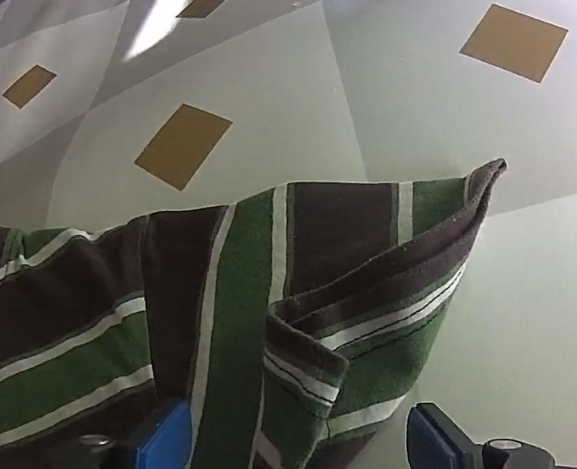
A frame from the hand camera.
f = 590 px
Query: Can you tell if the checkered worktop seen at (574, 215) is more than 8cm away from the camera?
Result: yes
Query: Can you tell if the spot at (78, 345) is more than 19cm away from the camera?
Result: yes
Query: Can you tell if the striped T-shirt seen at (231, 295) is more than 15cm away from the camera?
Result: yes
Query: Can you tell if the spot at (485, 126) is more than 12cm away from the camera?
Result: yes
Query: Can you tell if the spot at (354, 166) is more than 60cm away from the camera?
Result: no
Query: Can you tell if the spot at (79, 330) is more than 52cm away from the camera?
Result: no
